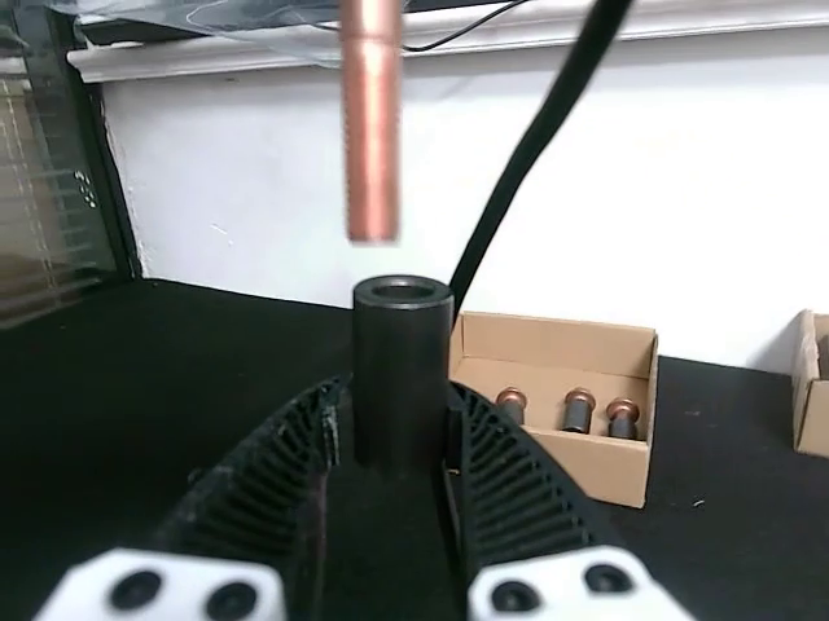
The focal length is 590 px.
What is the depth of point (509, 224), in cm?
52.3
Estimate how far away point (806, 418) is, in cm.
36.3
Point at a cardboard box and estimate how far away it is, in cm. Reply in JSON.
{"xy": [609, 470], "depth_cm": 33.3}
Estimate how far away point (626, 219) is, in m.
0.473
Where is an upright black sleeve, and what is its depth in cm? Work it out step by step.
Position in the image: (403, 330)
Opposite edges: (401, 472), (403, 275)
Size in pixels = √((403 - 401)² + (472 - 275)²) = 197 px
True size ≈ 4.3 cm
Depth = focal length · true size / size in pixels = 590 · 4.3 / 197 = 12.9 cm
